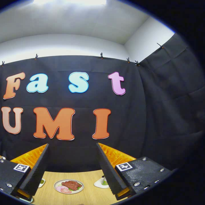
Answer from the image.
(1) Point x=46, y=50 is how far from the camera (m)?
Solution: 1.167 m.
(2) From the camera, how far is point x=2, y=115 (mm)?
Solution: 505 mm.
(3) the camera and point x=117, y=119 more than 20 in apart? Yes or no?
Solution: Yes.
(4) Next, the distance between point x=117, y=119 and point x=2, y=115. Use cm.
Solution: 116.1 cm.
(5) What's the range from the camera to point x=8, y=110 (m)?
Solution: 0.541 m.
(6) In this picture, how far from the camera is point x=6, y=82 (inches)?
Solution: 22.5 in.
